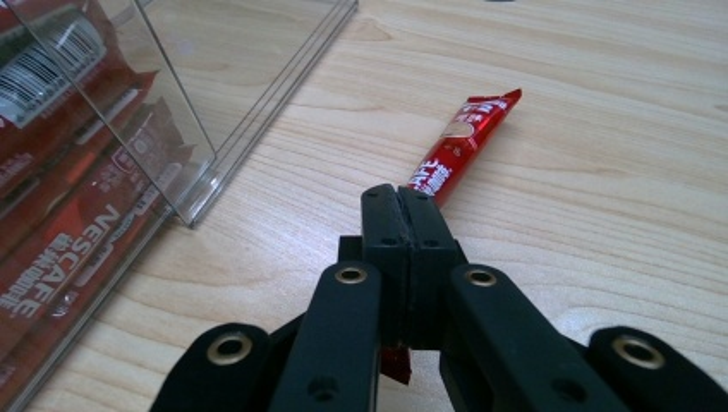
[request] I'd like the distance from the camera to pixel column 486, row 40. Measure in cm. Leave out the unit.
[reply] 22.4
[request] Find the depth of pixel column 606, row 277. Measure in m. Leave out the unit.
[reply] 0.137
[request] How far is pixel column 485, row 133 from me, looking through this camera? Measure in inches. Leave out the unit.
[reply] 6.4
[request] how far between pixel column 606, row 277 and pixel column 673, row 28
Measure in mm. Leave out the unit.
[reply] 187
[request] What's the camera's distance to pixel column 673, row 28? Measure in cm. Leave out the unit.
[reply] 22.4
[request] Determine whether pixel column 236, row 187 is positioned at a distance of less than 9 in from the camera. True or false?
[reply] True
